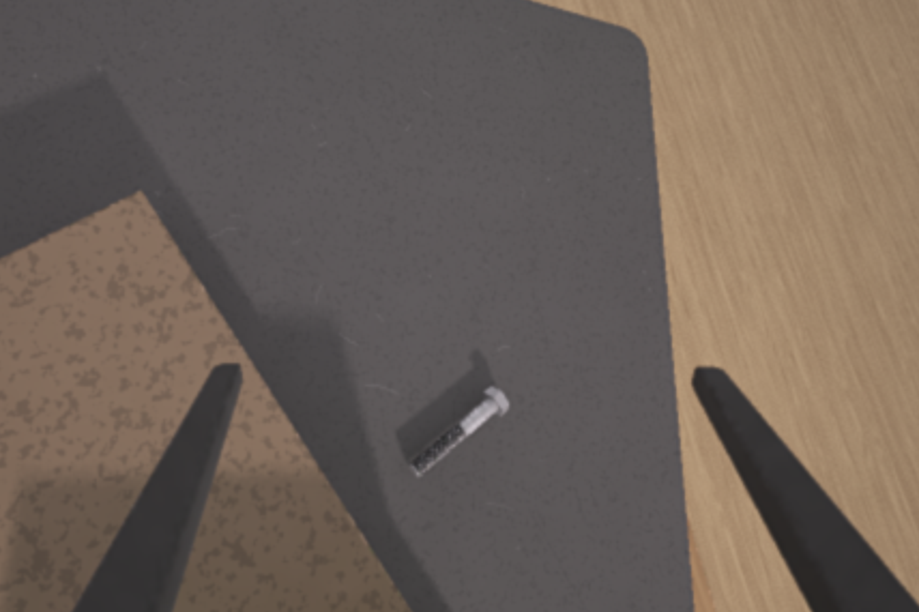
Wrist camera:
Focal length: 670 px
[request] How far ahead along the tool axis is the bolt from the TCP?
(a) 66 millimeters
(b) 39 millimeters
[reply] (a)
[request] How far ahead along the tool axis is the surface at column 24, row 456 from the TCP?
(a) 12 millimeters
(b) 23 millimeters
(c) 6 millimeters
(d) 44 millimeters
[reply] (b)
[request] How far should you strafe to line up with the surface at column 24, row 456?
(a) left 95 millimeters
(b) right 95 millimeters
[reply] (a)
